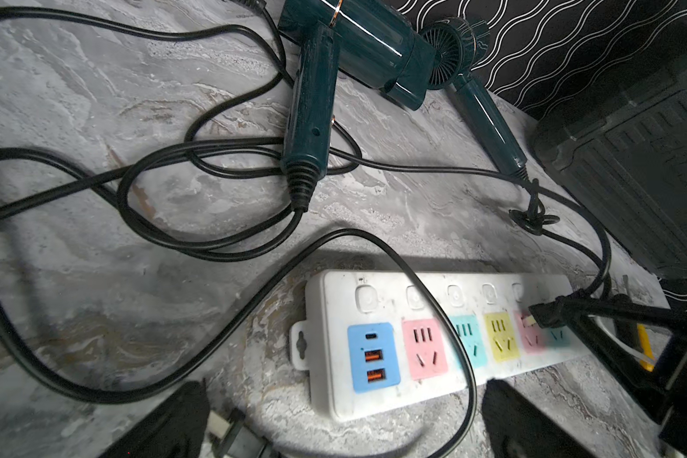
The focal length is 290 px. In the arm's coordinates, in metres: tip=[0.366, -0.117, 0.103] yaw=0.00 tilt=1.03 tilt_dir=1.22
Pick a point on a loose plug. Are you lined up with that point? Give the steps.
Loose plug: at (243, 442)
Where the gripper would land, going straight down: (265, 395)
Offset right in the image ~ -0.015 m
Offset up in the image ~ -0.017 m
Image right, in the arm's axes = (cos(yaw), sin(yaw)) = (cos(0.00), sin(0.00)) = (1.000, 0.000)
Image up, in the arm's axes = (-sin(yaw), cos(yaw)) = (0.000, 1.000)
Move = offset right * image right + offset up * image up = -0.015 * (1.000, 0.000) + (-0.017) * (0.000, 1.000) = (-0.015, -0.017) m
Goal = tip + move = (0.366, -0.117) + (-0.015, -0.017) = (0.351, -0.134) m
Distance to move = sqrt((-0.015)**2 + (-0.017)**2) = 0.023 m
Lined up (within 0.02 m)? 0.023 >= 0.02, so no
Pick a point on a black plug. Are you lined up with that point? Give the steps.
Black plug: at (542, 315)
Where the gripper would land, going straight down: (265, 395)
Offset right in the image ~ 0.215 m
Offset up in the image ~ 0.055 m
Image right, in the arm's axes = (cos(yaw), sin(yaw)) = (cos(0.00), sin(0.00)) = (1.000, 0.000)
Image up, in the arm's axes = (-sin(yaw), cos(yaw)) = (0.000, 1.000)
Move = offset right * image right + offset up * image up = 0.215 * (1.000, 0.000) + 0.055 * (0.000, 1.000) = (0.215, 0.055) m
Goal = tip + move = (0.366, -0.117) + (0.215, 0.055) = (0.581, -0.062) m
Distance to move = sqrt(0.215**2 + 0.055**2) = 0.222 m
Lined up (within 0.02 m)? 0.222 >= 0.02, so no
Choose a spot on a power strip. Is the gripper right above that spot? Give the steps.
Power strip: at (332, 293)
Where the gripper would land, going straight down: (265, 395)
Offset right in the image ~ 0.025 m
Offset up in the image ~ 0.051 m
Image right, in the arm's axes = (cos(yaw), sin(yaw)) = (cos(0.00), sin(0.00)) = (1.000, 0.000)
Image up, in the arm's axes = (-sin(yaw), cos(yaw)) = (0.000, 1.000)
Move = offset right * image right + offset up * image up = 0.025 * (1.000, 0.000) + 0.051 * (0.000, 1.000) = (0.025, 0.051) m
Goal = tip + move = (0.366, -0.117) + (0.025, 0.051) = (0.391, -0.066) m
Distance to move = sqrt(0.025**2 + 0.051**2) = 0.057 m
Lined up (within 0.02 m)? 0.057 >= 0.02, so no
